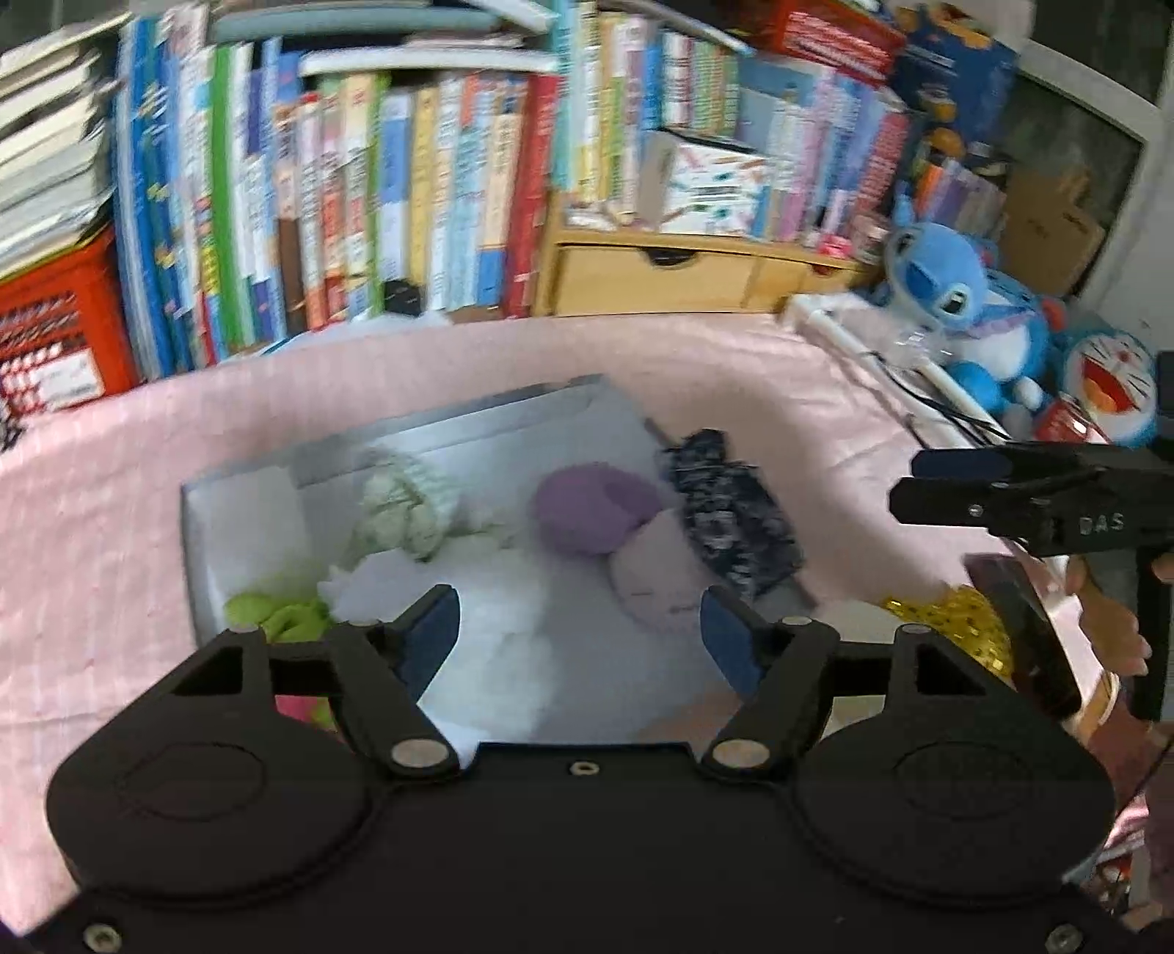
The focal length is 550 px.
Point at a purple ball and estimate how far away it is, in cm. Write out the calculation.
Location: (588, 508)
Edge pixels: (533, 509), (661, 509)
Size in the image = 661 - 533 = 128 px
True size ≈ 7.0 cm
Depth = focal length × true size / size in the image = 550 × 7.0 / 128 = 30.1 cm
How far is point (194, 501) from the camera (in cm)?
24.8
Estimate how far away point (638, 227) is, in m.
0.50
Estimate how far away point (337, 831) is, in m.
0.04
